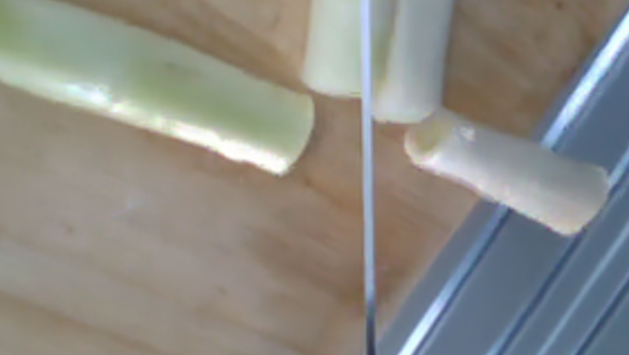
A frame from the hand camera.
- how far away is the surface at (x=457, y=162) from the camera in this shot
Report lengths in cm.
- 31.2 cm
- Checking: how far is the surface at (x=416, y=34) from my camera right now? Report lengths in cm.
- 28.9 cm
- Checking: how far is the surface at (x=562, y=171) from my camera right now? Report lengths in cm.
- 33.4 cm
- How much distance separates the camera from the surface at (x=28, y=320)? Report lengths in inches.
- 11.6 in
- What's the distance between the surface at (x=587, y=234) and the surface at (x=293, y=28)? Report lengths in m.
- 0.166 m
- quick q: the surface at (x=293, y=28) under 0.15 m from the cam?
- no
